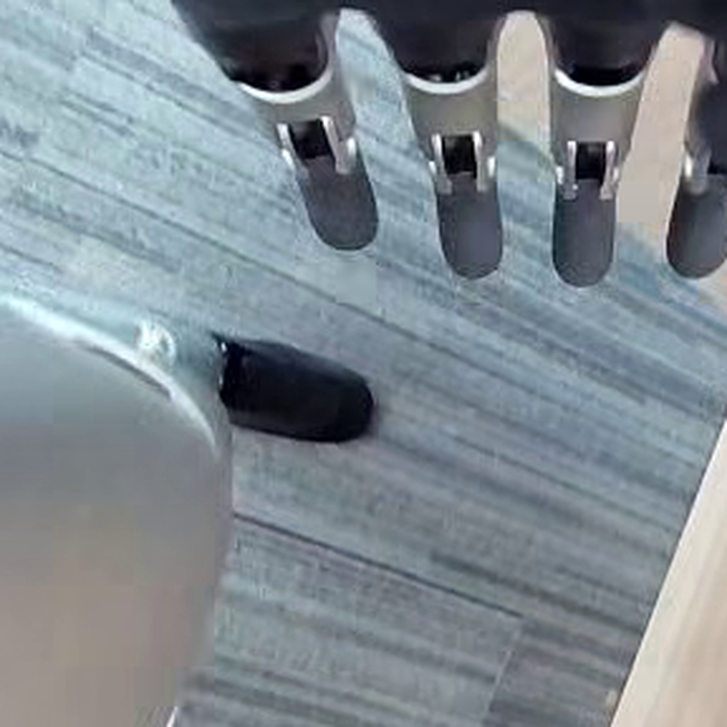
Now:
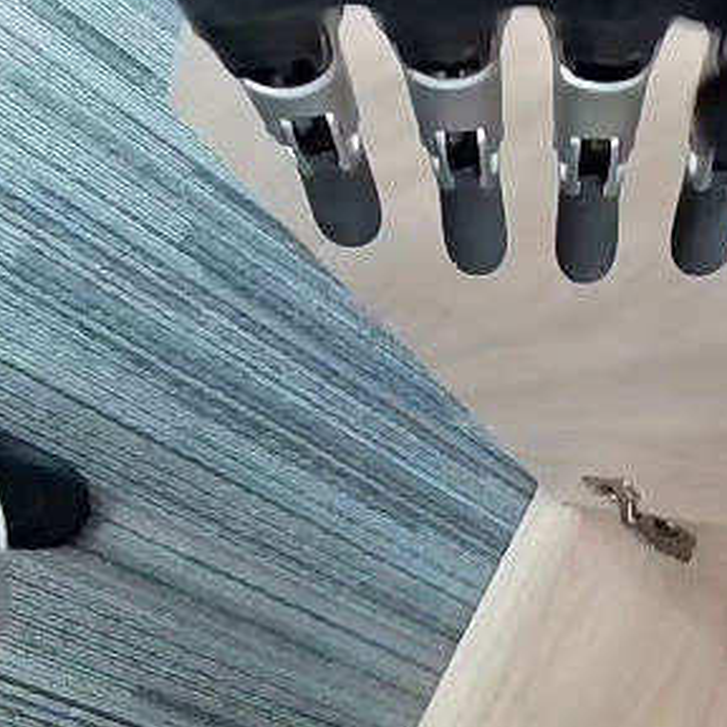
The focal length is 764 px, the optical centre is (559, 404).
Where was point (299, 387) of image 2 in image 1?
[523, 274]
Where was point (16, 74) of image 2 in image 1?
hidden
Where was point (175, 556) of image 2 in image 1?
[445, 438]
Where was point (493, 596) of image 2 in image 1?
[722, 456]
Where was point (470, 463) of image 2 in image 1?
[684, 332]
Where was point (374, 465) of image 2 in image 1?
[599, 343]
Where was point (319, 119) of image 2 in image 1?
on the gripper
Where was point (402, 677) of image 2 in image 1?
[646, 538]
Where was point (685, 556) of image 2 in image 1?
out of view
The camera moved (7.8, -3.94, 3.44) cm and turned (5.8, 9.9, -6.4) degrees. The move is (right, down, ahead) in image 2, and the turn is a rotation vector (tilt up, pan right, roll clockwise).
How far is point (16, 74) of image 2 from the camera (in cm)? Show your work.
Match in image 1: hidden, so can't triangulate
Depth ≈ 54.1 cm
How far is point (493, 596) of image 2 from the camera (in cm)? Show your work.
Match in image 1: (722, 456)
Lens distortion: small
With the camera's turn undone = (722, 456) rotated by (-5.8, -9.9, 6.4) degrees = (578, 543)
Parallax in x = 578 - 493 = 85 px
Pixels from centre = 578 - 559 = 19 px
Depth = (focal length × move right - pixels from centre × move ahead) / parallax = (764 × 7.8 - 19 × 3.44) / 85 = (5959.2 - 65.36) / 85 = 5893.84 / 85 = 69.3 cm
